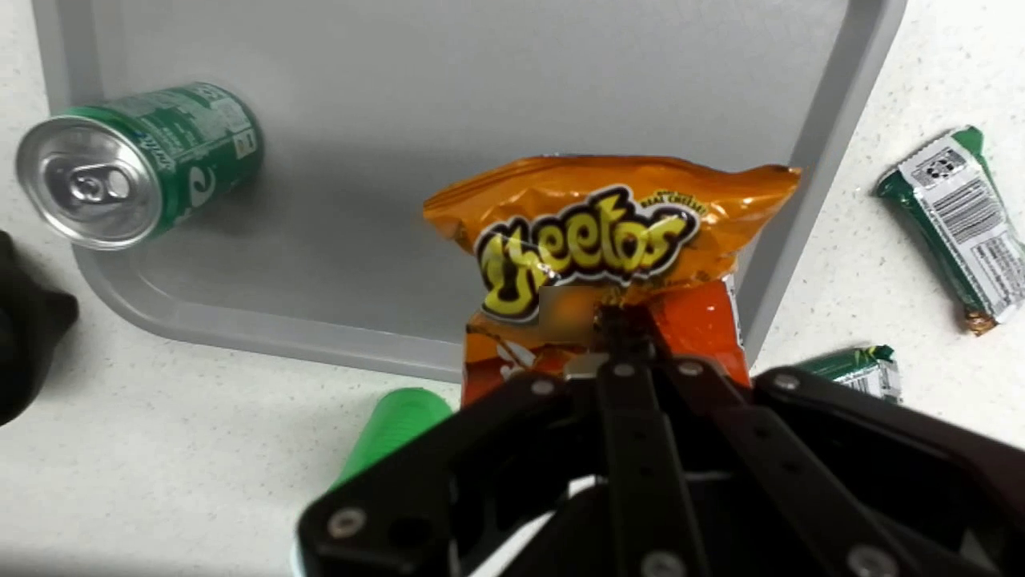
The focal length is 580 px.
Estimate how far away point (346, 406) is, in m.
0.41
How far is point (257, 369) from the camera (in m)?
0.40
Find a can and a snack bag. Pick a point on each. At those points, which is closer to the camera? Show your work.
Can: at (130, 159), depth: about 22.5 cm
Snack bag: at (588, 231), depth: about 15.1 cm
Depths: 15.1 < 22.5
Closer to the camera: snack bag
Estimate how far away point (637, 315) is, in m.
0.15
